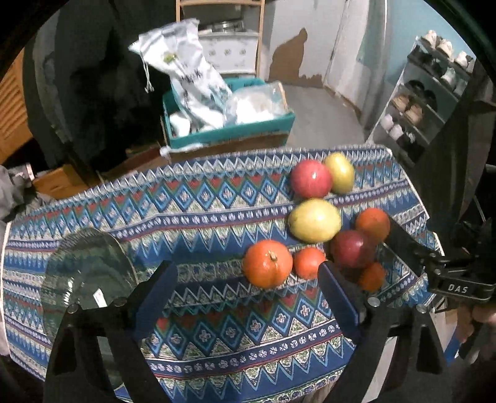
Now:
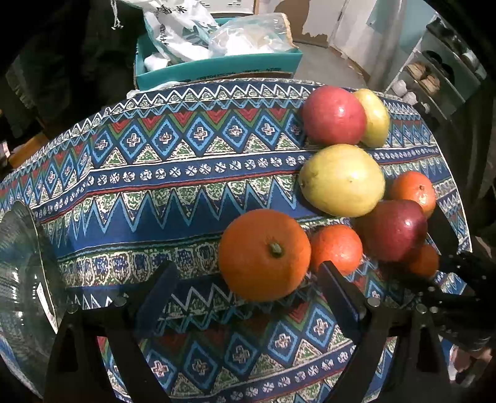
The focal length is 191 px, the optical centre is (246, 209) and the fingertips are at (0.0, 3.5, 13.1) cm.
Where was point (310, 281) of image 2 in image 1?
[296, 281]
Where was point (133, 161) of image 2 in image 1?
[186, 210]
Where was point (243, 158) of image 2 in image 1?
[254, 209]
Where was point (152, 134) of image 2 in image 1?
[196, 193]
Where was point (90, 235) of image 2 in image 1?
[162, 255]
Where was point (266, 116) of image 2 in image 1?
[267, 180]
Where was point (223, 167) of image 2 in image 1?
[243, 215]
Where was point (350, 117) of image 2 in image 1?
[319, 180]
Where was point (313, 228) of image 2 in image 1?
[297, 250]
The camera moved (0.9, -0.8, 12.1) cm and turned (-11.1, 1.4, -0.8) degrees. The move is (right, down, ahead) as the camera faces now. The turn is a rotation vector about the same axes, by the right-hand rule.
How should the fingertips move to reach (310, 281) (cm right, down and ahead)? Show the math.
Match in image 1: (296, 281)
Lens distortion: too large to triangulate
Depth by eye ≈ 15.4 cm
Right of the camera ≈ 5.7 cm
Down from the camera ≈ 6.4 cm
Offset = (right, down, depth) - fingertips = (5.7, 6.4, 15.4) - (0.0, 3.5, 13.1) = (5.7, 2.9, 2.3) cm
Is that point where the fingertips would close? no
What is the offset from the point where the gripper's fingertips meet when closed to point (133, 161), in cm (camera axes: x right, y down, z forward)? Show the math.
Match in image 1: (186, 210)
Lens distortion: too large to triangulate
Depth by eye ≈ 15.3 cm
Right of the camera ≈ -10.7 cm
Down from the camera ≈ -4.5 cm
Offset = (right, down, depth) - fingertips = (-10.7, -4.5, 15.3) - (0.0, 3.5, 13.1) = (-10.7, -8.0, 2.2) cm
Is that point where the fingertips would close? no
